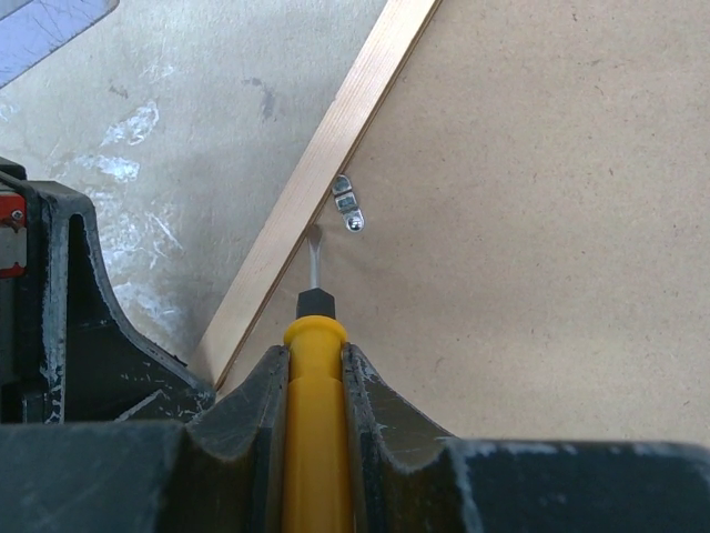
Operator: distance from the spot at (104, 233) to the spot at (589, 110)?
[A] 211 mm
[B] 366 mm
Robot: [A]
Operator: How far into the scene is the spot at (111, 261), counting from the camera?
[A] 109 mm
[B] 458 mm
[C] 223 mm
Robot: [C]
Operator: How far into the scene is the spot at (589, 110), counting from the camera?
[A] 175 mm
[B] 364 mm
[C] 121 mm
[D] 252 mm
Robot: [A]
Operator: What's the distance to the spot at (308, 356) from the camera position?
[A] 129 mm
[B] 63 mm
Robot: [A]
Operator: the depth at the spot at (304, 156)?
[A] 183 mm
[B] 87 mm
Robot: [A]
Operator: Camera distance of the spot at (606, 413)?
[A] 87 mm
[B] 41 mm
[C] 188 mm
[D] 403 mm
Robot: [C]
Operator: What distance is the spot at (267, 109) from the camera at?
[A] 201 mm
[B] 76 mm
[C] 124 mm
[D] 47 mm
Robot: [A]
